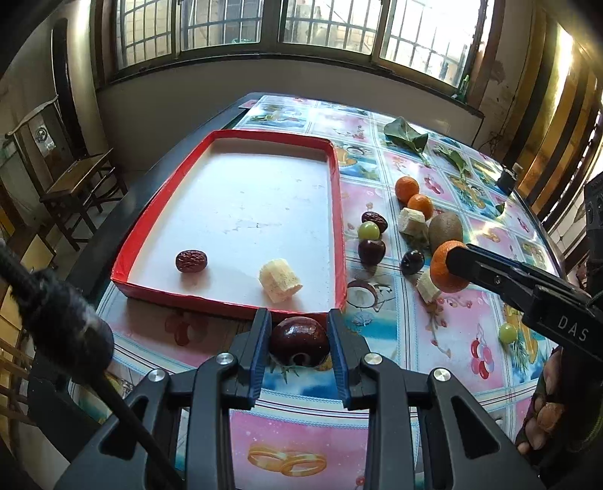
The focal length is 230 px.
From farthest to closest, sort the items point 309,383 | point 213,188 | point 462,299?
point 213,188, point 462,299, point 309,383

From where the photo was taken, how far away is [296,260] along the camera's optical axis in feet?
0.702

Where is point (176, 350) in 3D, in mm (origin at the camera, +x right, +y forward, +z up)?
(-96, 153, -75)

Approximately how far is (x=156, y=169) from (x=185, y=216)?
0.143 meters

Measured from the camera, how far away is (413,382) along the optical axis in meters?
0.068

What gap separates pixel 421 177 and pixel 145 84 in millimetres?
1653

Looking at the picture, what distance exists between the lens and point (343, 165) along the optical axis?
0.339m

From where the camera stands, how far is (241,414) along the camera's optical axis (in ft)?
0.424

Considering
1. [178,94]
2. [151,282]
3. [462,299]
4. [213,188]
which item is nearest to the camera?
[151,282]

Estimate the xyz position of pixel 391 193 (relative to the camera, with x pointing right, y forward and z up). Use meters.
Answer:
(0.132, 0.305, 0.088)

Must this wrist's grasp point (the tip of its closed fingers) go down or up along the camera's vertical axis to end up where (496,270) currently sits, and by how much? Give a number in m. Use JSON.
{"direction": "up", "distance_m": 0.026}

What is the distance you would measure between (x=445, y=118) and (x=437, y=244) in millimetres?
1319

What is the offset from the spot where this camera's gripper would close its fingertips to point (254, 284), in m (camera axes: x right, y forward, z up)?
(-0.037, 0.063, 0.009)

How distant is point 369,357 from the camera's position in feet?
0.265

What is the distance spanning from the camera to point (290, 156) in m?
0.330

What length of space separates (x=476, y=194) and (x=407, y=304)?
355 mm

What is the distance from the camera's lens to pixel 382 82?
3.051 feet

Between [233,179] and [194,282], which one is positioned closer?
[194,282]

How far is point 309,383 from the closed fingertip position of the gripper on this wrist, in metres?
0.062

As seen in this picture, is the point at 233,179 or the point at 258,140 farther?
the point at 258,140

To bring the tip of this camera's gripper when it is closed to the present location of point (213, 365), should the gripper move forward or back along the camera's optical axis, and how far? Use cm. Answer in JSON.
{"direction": "back", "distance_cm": 5.5}

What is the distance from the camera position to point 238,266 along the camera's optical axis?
0.203 meters

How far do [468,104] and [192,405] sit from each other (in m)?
1.640

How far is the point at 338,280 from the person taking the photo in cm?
18.6

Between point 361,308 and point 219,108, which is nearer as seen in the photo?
point 361,308

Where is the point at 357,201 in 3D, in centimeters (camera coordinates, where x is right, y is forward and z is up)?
(7.5, 28.5, 6.8)

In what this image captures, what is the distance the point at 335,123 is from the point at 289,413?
1.704 feet
